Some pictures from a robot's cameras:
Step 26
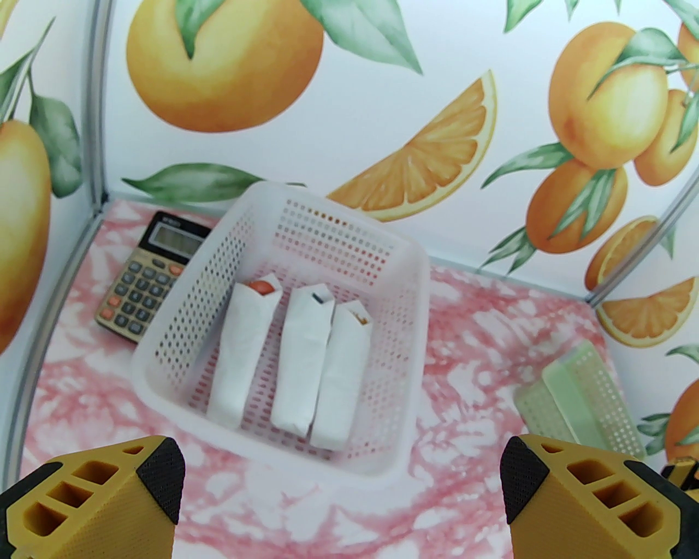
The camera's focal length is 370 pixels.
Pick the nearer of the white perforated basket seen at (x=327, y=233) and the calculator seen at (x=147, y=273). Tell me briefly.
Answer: The calculator is nearer the lens.
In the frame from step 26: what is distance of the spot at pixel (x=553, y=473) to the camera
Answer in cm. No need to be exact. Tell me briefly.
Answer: I'd say 7 centimeters.
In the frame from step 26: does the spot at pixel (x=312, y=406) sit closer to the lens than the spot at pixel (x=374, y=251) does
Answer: Yes.
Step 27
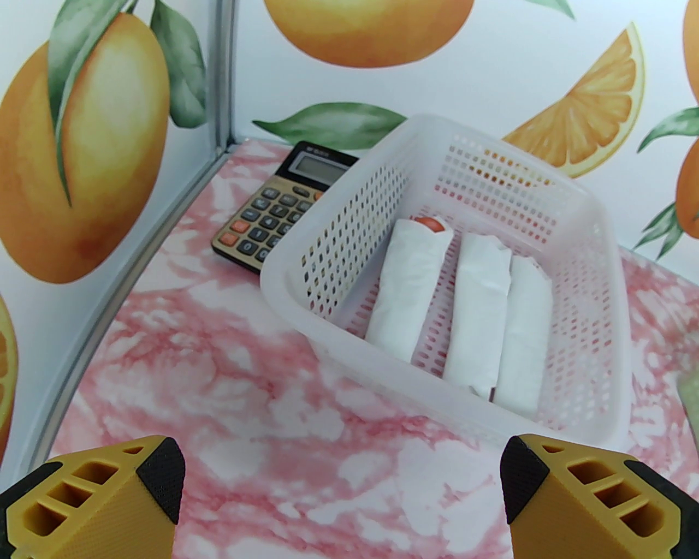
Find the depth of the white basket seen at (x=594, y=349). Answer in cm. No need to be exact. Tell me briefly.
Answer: Around 24 centimeters.
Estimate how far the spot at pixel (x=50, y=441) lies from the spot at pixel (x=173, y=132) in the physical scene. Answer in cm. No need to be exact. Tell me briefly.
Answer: roughly 40 centimeters
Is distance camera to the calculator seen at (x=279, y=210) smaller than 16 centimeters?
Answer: No.
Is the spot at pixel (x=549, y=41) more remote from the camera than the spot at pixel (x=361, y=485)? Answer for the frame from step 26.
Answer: Yes.
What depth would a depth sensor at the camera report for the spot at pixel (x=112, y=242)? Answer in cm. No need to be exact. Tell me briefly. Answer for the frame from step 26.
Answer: 46 centimeters.
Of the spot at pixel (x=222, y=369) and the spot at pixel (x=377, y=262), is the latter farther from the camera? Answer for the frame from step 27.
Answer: Yes.
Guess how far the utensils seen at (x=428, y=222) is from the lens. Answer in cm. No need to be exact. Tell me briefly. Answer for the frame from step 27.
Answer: About 37 centimeters.
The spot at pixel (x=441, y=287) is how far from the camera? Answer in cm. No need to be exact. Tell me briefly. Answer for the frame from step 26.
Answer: Roughly 64 centimeters.
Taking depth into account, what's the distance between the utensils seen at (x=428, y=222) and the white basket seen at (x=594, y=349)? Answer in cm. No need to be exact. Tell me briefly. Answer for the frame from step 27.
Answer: Just about 21 centimeters.
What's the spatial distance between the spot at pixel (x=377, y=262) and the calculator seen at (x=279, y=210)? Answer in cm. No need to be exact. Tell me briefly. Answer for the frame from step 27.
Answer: About 11 centimeters apart.
